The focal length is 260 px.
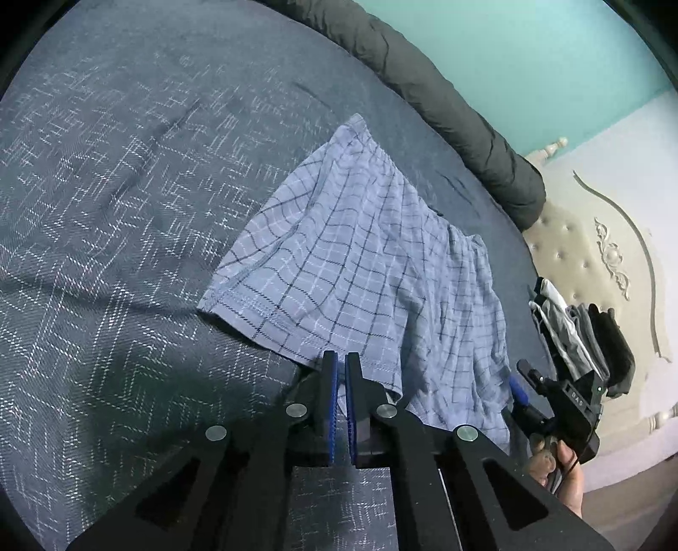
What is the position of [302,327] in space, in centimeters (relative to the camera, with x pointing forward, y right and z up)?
(12.9, -1.9, -1.9)

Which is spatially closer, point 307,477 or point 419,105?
point 307,477

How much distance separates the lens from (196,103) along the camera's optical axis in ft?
0.422

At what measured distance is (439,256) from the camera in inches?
9.79

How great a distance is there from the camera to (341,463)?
0.380 feet

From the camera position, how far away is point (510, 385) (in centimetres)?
27.3

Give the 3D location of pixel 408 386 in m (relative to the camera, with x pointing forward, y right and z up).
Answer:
(0.164, 0.046, -0.066)

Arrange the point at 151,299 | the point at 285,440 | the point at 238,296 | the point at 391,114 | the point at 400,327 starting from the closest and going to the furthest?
the point at 285,440 < the point at 151,299 < the point at 238,296 < the point at 400,327 < the point at 391,114

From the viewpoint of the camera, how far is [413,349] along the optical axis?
0.171 m

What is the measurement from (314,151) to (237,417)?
0.651 ft

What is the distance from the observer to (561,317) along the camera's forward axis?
525 mm

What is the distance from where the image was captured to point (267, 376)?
0.374 ft

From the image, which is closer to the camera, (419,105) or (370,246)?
(370,246)

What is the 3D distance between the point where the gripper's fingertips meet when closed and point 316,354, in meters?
0.012

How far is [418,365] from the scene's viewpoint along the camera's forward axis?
0.166m

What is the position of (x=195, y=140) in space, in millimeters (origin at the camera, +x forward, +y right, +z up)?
(123, -88, 90)

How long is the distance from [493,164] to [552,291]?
50.9 cm

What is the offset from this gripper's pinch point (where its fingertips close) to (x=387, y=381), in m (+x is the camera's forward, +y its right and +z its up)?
(0.015, 0.028, -0.020)

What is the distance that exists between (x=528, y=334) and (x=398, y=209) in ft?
1.723

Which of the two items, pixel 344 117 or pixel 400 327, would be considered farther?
pixel 344 117

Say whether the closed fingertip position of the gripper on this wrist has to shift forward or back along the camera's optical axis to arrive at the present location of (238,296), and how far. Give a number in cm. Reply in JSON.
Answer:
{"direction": "back", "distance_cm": 1.9}

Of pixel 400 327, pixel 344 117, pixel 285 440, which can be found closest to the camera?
pixel 285 440

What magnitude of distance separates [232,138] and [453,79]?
45.43 inches

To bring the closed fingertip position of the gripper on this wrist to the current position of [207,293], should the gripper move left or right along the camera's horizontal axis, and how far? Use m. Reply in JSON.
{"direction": "left", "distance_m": 0.061}

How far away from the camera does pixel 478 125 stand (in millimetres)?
714

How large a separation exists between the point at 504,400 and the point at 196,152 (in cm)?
39.4

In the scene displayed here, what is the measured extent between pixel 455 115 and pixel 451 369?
2.751ft
